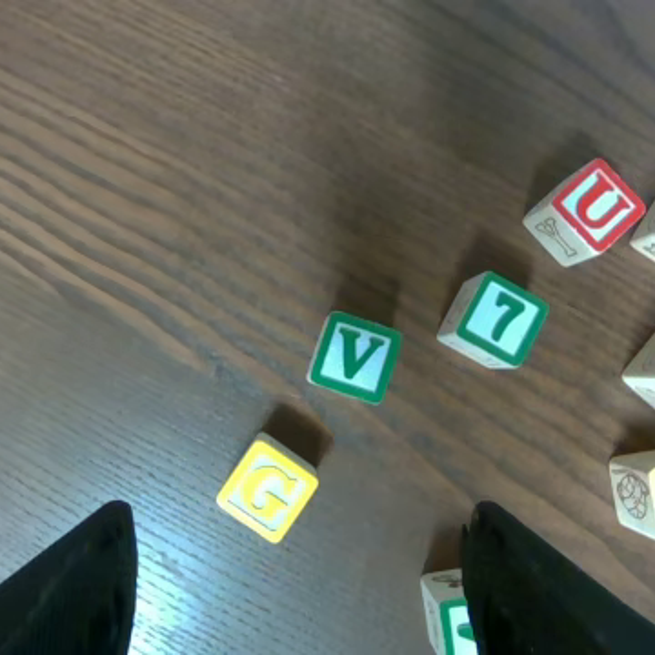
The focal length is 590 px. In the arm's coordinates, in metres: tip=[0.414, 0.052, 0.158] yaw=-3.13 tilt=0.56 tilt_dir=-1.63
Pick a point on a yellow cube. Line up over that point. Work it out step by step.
Yellow cube: at (273, 483)
Going straight down, the gripper lands at: (276, 450)
Gap right in the image ≈ 0.000 m
Gap up in the image ≈ -0.012 m
Image right, in the arm's axes = (cos(yaw), sin(yaw)) = (cos(-3.13), sin(-3.13)) = (-1.000, -0.012)
Image up, in the arm's axes = (-sin(yaw), cos(yaw)) = (0.012, -1.000)
Move = gap right × image right + gap up × image up = 0.000 × (-1.000, -0.012) + (-0.012) × (0.012, -1.000) = (0.000, 0.012) m
Target = tip + move = (0.414, 0.052) + (0.000, 0.012) = (0.414, 0.064) m
Distance to move = √(0.000² + 0.012²) = 0.012 m
Lined up before moving (within 0.02 m)? 0.012 < 0.02, so yes
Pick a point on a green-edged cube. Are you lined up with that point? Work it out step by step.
Green-edged cube: at (357, 346)
Going straight down, the gripper lands at: (276, 450)
Gap right in the image ≈ 0.031 m
Gap up in the image ≈ 0.042 m
Image right, in the arm's axes = (cos(yaw), sin(yaw)) = (cos(-3.13), sin(-3.13)) = (-1.000, -0.012)
Image up, in the arm's axes = (-sin(yaw), cos(yaw)) = (0.012, -1.000)
Move = gap right × image right + gap up × image up = 0.031 × (-1.000, -0.012) + 0.042 × (0.012, -1.000) = (-0.030, -0.042) m
Target = tip + move = (0.414, 0.052) + (-0.030, -0.042) = (0.384, 0.010) m
Distance to move = √((-0.030)² + (-0.042)²) = 0.052 m
Lined up (within 0.02 m)? 0.052 ≥ 0.02, so no
